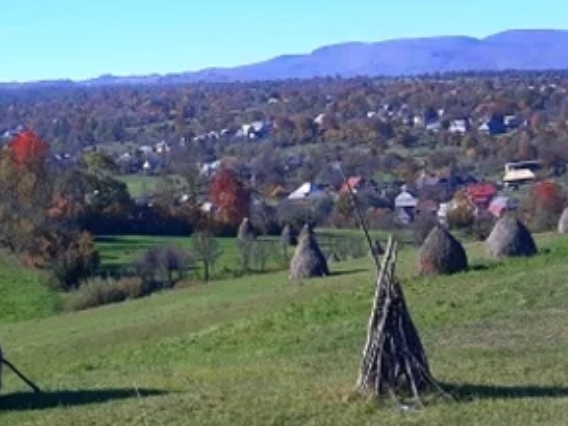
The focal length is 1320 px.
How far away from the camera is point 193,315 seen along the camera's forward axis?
41.2 meters

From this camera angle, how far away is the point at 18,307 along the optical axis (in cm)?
5716

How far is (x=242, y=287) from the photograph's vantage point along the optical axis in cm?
4860

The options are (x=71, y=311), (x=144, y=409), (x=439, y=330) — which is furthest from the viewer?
(x=71, y=311)

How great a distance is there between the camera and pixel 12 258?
6937cm

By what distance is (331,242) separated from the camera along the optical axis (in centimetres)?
7044

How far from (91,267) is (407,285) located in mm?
28693

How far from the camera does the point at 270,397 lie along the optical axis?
68.2 ft

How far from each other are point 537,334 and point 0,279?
38.5 meters

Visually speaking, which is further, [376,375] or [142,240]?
[142,240]

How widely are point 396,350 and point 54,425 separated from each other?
5286 mm

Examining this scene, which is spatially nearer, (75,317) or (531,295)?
(531,295)

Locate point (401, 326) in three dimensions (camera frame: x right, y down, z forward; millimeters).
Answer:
(1810, 1754, 20725)

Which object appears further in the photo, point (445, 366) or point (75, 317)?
point (75, 317)

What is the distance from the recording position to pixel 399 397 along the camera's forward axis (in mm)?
20273

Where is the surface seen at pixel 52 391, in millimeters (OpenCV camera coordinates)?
(-4243, 3273, 24185)

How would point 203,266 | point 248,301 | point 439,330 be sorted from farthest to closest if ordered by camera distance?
1. point 203,266
2. point 248,301
3. point 439,330

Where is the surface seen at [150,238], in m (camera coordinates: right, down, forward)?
(-7.92, 1.52, 78.28)

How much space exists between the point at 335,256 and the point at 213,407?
44904 mm

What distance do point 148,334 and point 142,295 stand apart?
68.3ft

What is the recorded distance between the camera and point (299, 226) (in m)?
79.6

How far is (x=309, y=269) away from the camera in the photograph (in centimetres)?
4661

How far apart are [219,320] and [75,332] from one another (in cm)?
562
